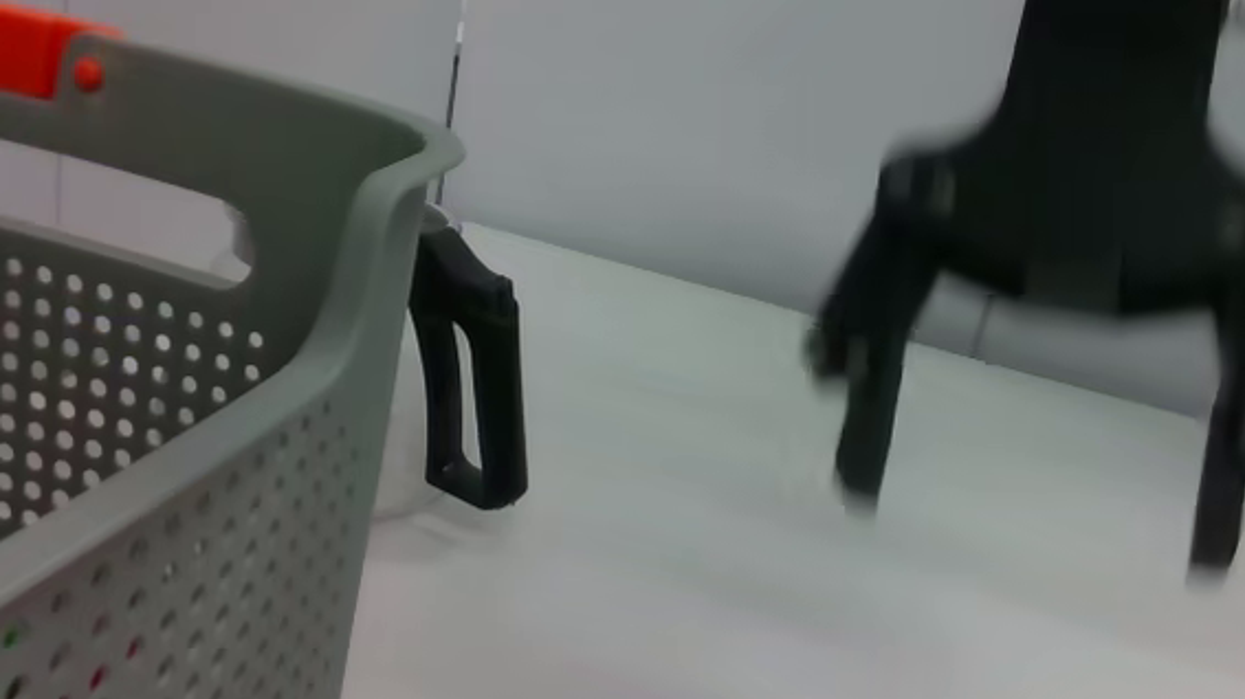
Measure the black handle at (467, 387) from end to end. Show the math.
Actual size ≈ 10.8 cm
Endpoints: (459, 235), (475, 507)
Apparent size = sqrt((475 - 459)^2 + (507 - 235)^2) = 272 px
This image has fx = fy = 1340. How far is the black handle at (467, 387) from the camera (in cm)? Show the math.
Distance from the camera = focal length * actual size / apparent size = 1340 * 10.8 / 272 = 53.2 cm
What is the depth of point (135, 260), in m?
0.395
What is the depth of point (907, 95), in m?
0.867
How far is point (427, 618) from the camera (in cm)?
48.7
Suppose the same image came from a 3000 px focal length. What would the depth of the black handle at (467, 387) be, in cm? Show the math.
Distance from the camera = focal length * actual size / apparent size = 3000 * 10.8 / 272 = 119.1 cm
